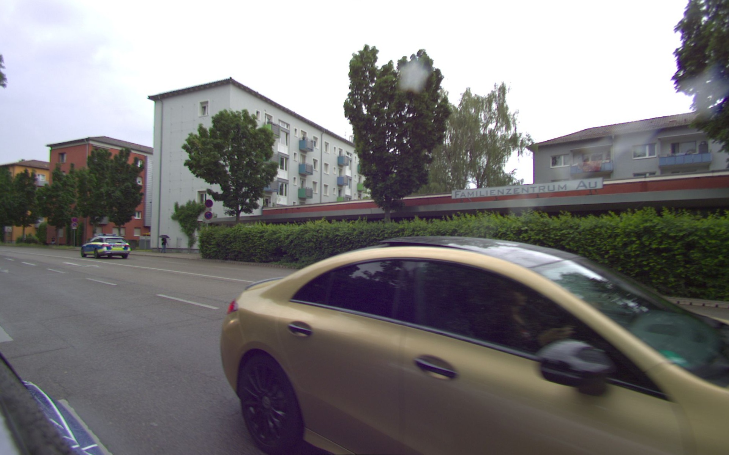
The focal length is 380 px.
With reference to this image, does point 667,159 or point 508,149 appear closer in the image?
point 667,159

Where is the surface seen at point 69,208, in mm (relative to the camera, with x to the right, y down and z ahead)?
(-39206, -2295, 51389)

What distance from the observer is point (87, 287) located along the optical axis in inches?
449

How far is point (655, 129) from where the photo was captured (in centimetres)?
3715

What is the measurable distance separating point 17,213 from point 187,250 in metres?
42.1

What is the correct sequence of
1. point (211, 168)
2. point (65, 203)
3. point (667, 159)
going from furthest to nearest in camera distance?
point (65, 203), point (667, 159), point (211, 168)

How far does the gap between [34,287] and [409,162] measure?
549 inches

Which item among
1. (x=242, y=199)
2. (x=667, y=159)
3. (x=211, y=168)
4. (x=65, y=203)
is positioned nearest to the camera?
(x=211, y=168)

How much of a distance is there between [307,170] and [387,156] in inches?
1104

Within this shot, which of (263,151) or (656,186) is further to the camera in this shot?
(263,151)

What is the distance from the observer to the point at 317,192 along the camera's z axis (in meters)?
47.8

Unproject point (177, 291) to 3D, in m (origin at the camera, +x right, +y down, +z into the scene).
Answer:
(-4.92, 1.72, 10.29)

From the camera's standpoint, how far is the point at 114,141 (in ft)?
207

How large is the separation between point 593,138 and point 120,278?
44.2 meters

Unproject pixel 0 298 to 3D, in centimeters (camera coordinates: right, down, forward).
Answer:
(-889, 174, 940)

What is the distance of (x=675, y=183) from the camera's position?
45.7ft

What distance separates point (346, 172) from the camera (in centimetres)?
5532

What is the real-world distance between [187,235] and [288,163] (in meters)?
13.2

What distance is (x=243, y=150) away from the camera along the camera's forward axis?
82.3 feet

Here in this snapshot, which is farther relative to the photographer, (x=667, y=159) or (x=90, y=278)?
(x=667, y=159)

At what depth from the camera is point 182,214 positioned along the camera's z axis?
36.2 meters

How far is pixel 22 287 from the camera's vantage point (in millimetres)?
11339

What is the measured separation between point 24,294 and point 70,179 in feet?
168
